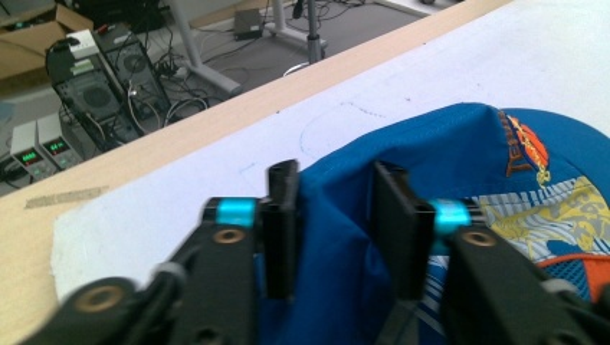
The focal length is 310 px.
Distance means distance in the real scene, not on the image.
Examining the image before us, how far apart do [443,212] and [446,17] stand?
0.463 meters

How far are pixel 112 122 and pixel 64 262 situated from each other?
1.189m

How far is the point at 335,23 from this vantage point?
6.672 feet

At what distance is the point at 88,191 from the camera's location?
26.7 centimetres

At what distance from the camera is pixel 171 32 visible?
2169 mm

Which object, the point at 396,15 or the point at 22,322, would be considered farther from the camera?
the point at 396,15

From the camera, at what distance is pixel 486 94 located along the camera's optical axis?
0.281 m

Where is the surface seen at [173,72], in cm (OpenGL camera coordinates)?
(-72.1, 54.9, -170.3)

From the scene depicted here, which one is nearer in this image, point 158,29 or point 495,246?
point 495,246

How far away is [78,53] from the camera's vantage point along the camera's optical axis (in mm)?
1146

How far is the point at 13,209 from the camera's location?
0.262m

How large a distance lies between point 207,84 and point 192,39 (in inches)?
8.73

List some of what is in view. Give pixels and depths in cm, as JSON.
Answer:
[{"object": "blue cap", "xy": [446, 144], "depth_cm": 10.8}]

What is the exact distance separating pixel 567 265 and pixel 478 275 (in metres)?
0.097

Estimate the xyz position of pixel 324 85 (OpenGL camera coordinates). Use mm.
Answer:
(22, 97, -348)

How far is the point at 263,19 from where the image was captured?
6.795 feet

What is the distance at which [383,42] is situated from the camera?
411mm

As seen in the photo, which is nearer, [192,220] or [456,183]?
[456,183]
